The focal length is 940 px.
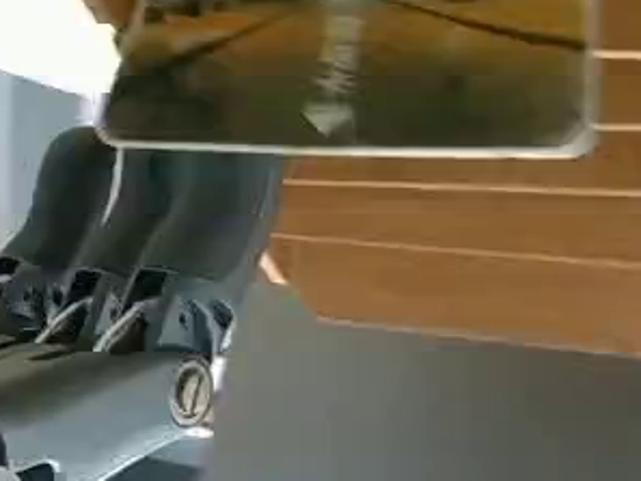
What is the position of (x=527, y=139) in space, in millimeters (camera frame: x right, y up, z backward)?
(20, 10, -100)

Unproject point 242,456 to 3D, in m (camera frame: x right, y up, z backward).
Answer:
(-0.030, -0.079, -0.351)

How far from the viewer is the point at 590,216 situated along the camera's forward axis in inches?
7.97

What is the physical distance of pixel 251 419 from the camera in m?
0.356

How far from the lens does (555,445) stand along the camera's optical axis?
33.0 cm

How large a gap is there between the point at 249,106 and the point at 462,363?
25.2cm

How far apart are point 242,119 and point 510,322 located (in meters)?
0.139

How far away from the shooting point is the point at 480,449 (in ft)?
1.099

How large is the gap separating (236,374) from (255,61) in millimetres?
264

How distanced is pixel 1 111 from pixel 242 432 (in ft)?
3.951

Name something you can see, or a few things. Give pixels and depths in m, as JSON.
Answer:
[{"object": "card", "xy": [355, 24], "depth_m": 0.110}]

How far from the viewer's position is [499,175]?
185mm

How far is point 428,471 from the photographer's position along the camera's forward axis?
33.6 cm

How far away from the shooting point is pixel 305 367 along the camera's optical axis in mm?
360

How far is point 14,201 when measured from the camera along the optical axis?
55.34 inches
